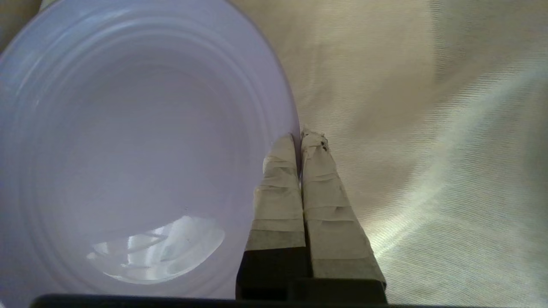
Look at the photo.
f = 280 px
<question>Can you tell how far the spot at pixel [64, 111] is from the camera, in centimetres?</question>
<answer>17.4 centimetres</answer>
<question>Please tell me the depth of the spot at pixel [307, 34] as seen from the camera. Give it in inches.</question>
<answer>5.3 inches</answer>
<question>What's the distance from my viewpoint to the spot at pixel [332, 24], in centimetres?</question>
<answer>13.2 centimetres</answer>
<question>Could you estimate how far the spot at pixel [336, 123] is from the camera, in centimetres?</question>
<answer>13.0 centimetres</answer>
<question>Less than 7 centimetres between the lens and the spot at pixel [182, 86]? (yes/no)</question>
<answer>no</answer>
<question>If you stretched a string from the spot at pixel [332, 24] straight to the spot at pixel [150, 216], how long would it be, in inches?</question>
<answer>5.9 inches</answer>
